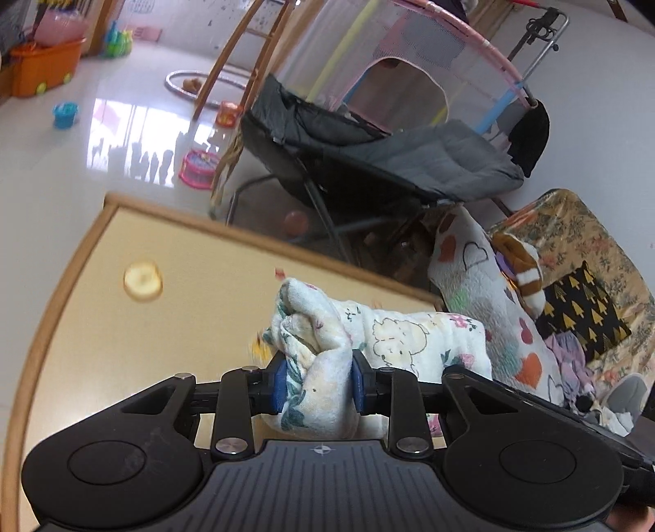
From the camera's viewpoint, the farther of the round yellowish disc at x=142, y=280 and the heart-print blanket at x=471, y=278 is the heart-print blanket.
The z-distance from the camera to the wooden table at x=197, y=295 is 26.2 centimetres.
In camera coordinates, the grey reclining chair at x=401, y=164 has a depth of 99.3 centimetres.
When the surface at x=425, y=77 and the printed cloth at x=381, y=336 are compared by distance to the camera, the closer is the printed cloth at x=381, y=336.
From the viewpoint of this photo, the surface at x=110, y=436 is 5.4 centimetres away.
